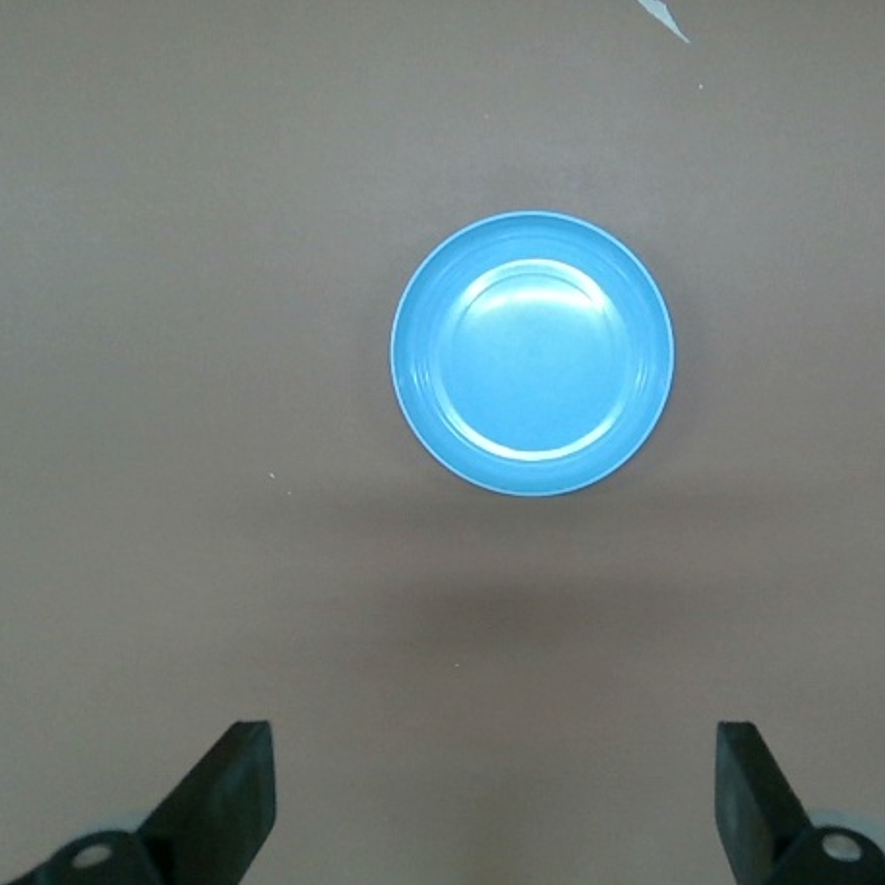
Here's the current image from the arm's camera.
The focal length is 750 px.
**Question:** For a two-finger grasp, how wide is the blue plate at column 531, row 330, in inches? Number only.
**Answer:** 7.7

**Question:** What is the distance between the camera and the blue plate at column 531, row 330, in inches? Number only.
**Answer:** 21.1

